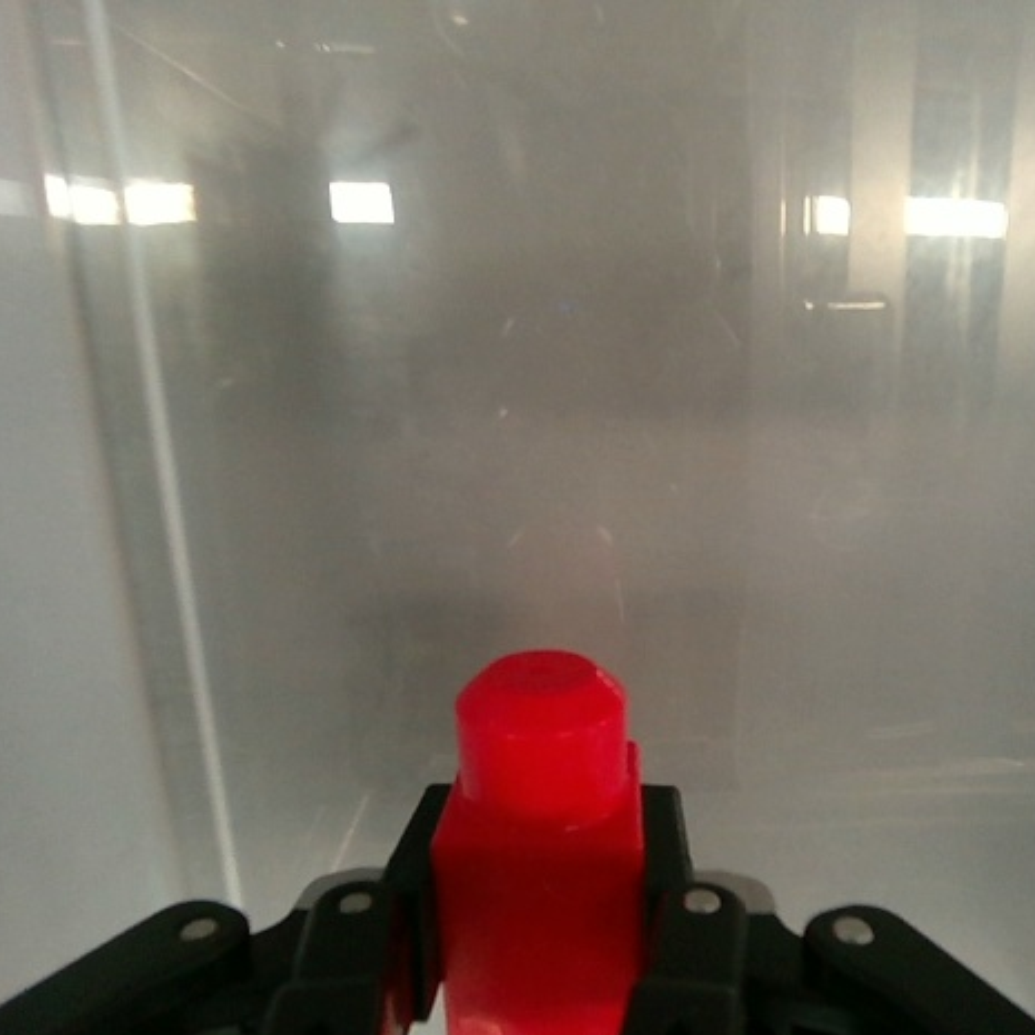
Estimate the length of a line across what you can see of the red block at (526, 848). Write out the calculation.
Physical span ≈ 3.1 cm
Opposite edges: (432, 848), (644, 848)
Span in the image = 644 − 432 = 212 px
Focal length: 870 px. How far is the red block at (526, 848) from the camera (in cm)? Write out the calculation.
Distance = focal length × physical span / span in the image = 870 × 3.1 / 212 = 12.7 cm
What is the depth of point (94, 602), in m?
0.18
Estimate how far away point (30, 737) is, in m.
0.19
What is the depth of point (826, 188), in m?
0.16
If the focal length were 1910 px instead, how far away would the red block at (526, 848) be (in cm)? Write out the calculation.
Distance = focal length × physical span / span in the image = 1910 × 3.1 / 212 = 27.9 cm
